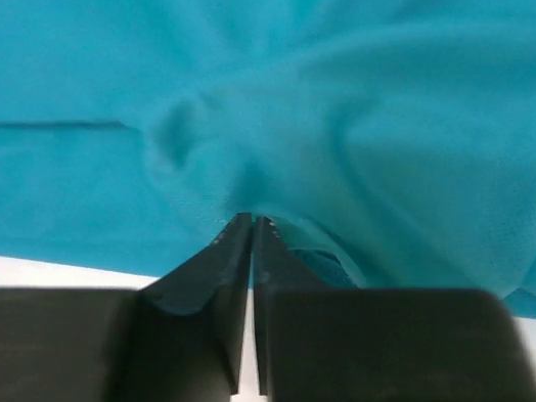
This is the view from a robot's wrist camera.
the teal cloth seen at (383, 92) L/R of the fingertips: right
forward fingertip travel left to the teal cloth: 3 centimetres
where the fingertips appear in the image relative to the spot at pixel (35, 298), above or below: above
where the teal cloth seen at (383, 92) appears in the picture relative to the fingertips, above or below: above
